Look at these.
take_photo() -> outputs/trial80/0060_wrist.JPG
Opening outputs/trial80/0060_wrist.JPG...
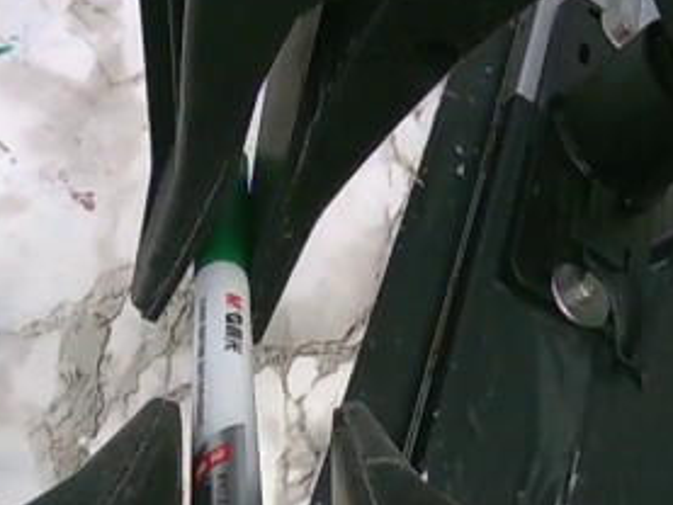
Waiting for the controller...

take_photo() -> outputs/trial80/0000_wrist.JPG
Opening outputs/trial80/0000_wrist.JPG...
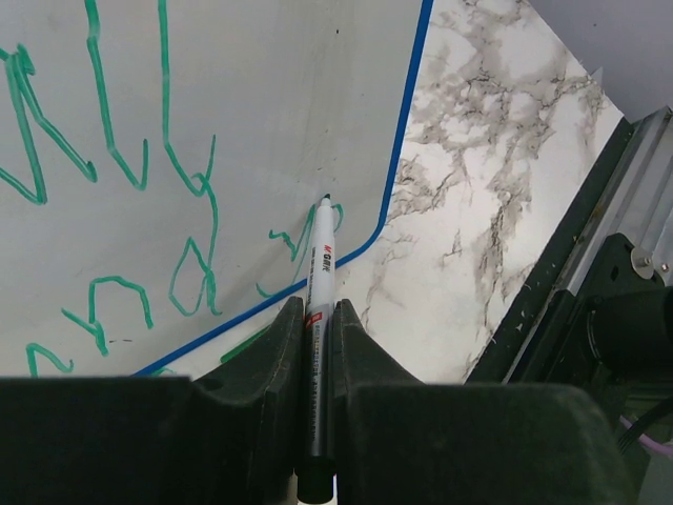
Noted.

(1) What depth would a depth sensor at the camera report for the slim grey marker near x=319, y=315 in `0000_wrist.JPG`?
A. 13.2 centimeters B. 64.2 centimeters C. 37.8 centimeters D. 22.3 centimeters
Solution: A
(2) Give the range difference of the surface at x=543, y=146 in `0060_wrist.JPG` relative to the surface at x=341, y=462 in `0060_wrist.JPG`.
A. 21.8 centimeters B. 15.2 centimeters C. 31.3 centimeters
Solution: C
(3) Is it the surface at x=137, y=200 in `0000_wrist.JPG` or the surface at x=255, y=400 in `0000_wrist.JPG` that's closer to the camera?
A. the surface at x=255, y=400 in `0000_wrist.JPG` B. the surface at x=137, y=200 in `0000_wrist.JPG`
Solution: A
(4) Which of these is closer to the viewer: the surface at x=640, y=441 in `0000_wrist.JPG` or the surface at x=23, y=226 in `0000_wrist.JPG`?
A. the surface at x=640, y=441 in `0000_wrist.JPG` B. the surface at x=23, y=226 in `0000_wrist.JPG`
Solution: B
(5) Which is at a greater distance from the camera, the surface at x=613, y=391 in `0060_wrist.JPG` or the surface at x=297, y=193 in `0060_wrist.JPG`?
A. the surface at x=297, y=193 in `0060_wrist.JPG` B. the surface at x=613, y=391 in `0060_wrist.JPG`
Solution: B
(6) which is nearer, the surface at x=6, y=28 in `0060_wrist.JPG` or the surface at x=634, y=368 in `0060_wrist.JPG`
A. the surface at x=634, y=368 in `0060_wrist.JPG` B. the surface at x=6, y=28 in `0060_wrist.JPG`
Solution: B
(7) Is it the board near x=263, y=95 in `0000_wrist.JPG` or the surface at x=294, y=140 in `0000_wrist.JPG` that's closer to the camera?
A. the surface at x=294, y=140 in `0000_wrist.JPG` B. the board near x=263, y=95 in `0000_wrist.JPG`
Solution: B
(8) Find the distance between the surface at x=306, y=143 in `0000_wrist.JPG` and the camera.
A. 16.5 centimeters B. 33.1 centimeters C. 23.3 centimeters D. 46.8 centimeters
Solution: A
